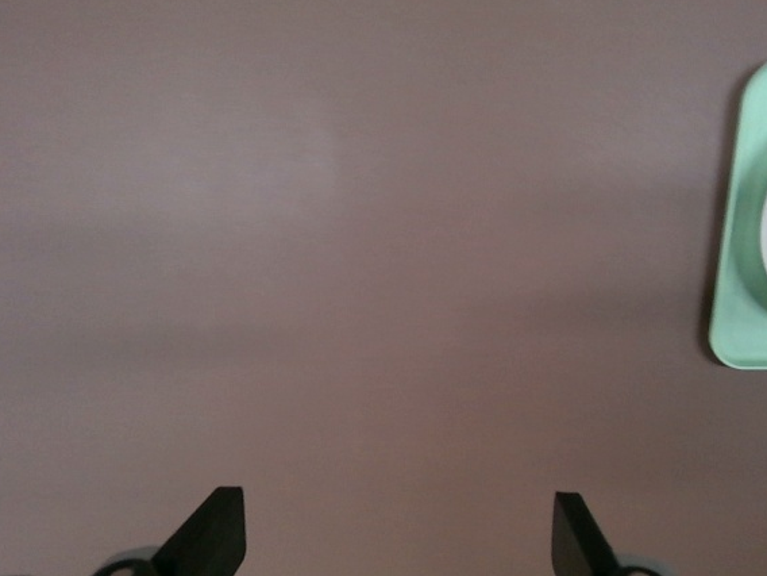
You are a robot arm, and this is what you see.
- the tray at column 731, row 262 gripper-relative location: 10.9 in right, 3.5 in up, 12.1 in forward
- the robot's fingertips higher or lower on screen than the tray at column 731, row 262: lower
